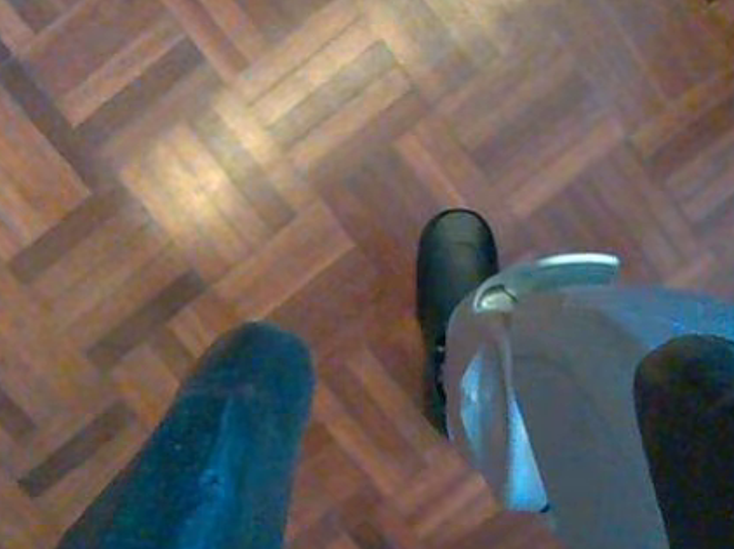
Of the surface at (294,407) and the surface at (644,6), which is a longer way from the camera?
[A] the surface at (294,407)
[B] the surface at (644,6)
B
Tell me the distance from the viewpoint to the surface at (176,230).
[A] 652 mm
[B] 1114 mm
A
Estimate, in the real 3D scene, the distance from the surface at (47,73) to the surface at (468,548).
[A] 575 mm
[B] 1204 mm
A
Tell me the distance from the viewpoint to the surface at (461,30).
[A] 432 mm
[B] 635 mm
B
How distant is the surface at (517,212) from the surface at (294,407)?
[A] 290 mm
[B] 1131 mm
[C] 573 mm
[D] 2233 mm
C
